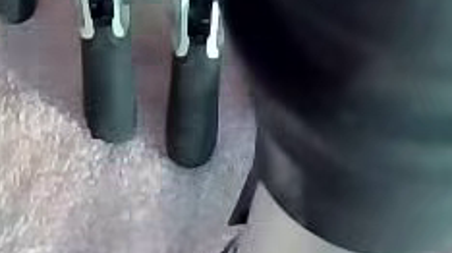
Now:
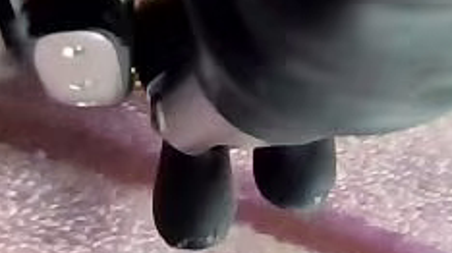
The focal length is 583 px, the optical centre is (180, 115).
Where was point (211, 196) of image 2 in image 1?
moved
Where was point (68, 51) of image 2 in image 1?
moved
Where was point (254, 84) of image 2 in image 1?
on the gripper
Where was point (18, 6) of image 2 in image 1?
on the gripper
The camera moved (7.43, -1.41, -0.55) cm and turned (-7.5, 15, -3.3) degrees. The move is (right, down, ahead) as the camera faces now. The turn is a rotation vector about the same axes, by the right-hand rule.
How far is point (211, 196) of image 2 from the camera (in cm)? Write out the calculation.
Match in image 1: it moved, so can't triangulate
Estimated depth ≈ 12.4 cm
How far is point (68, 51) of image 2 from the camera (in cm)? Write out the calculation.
Match in image 1: it moved, so can't triangulate
Estimated depth ≈ 10.6 cm
